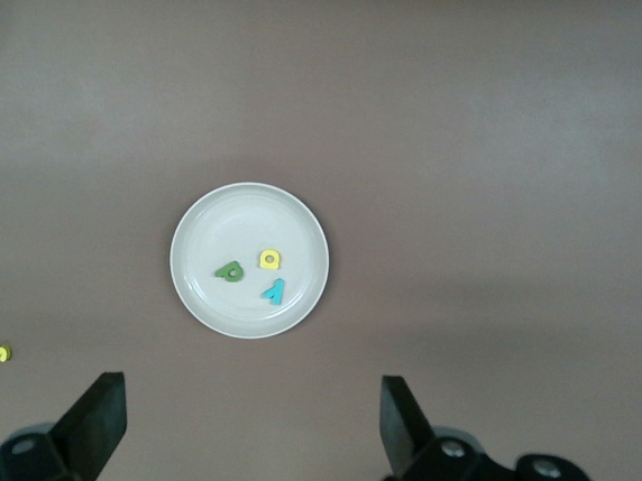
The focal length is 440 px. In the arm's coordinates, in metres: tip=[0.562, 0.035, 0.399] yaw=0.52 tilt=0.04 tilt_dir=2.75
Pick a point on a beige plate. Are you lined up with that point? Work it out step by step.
Beige plate: at (250, 215)
Going straight down, the gripper lands at: (282, 248)
Gap right in the image ~ -0.040 m
Gap up in the image ~ 0.043 m
Image right, in the arm's axes = (cos(yaw), sin(yaw)) = (cos(0.52), sin(0.52)) = (0.868, 0.497)
Image up, in the arm's axes = (-sin(yaw), cos(yaw)) = (-0.497, 0.868)
Move = gap right * image right + gap up * image up = -0.040 * (0.868, 0.497) + 0.043 * (-0.497, 0.868) = (-0.056, 0.017) m
Goal = tip + move = (0.562, 0.035) + (-0.056, 0.017) = (0.506, 0.052) m
Length of the move = sqrt((-0.056)**2 + 0.017**2) = 0.059 m
Lined up (within 0.02 m)? 0.059 >= 0.02, so no
